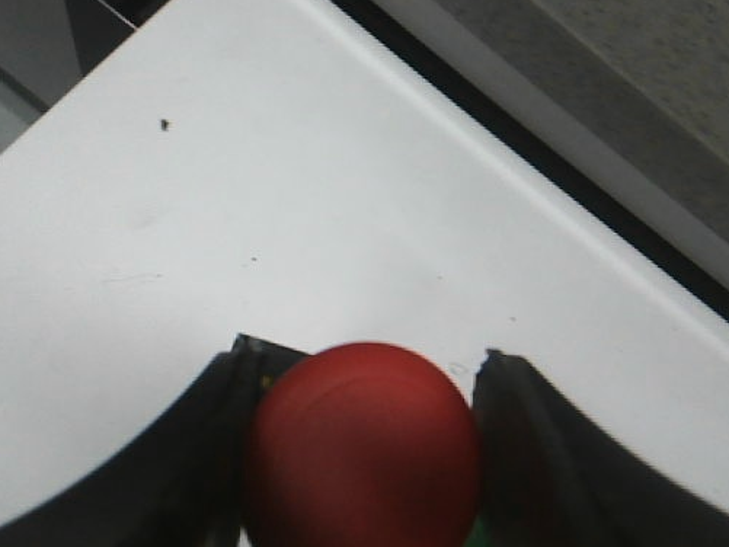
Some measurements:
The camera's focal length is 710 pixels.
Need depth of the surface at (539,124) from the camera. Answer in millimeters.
roughly 366mm
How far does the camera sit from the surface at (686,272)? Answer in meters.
roughly 0.389m
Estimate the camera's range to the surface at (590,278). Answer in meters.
roughly 0.377m
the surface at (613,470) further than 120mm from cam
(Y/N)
N
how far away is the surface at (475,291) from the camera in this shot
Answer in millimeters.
roughly 360mm
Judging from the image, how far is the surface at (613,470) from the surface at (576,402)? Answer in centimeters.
roughly 29.0cm
